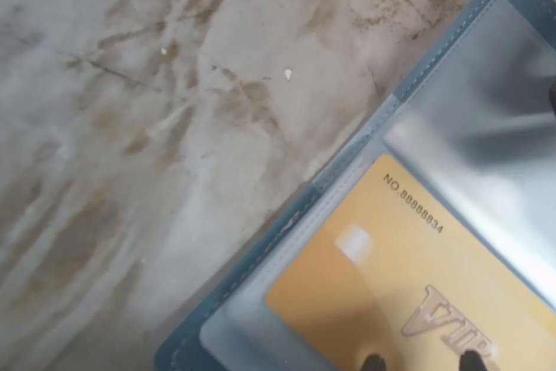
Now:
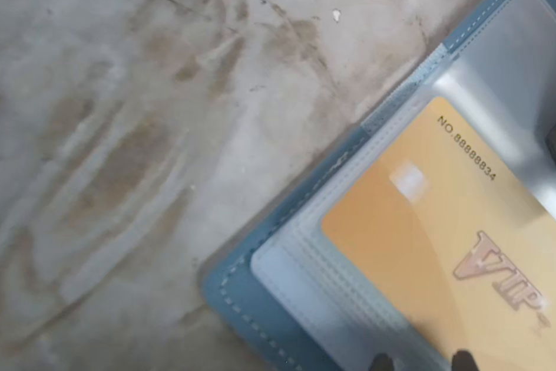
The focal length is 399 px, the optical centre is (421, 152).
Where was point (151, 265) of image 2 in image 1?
[101, 343]
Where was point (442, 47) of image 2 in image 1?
[393, 96]
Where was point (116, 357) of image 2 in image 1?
out of view
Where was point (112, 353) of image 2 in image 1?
out of view
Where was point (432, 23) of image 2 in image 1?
[384, 72]
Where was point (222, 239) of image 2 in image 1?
[173, 309]
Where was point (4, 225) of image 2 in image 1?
out of view
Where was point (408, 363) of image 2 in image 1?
out of view
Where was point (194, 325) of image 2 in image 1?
out of view
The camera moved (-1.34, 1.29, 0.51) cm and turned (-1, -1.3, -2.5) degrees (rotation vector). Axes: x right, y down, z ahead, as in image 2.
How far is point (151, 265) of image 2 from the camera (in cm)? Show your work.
In image 1: (101, 343)
Lens distortion: small, but non-square pixels can throw off triangulation
Depth by eye: about 9.2 cm
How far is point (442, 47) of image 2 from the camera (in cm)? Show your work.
In image 1: (393, 96)
Lens distortion: small, but non-square pixels can throw off triangulation
Depth by eye: about 14.1 cm
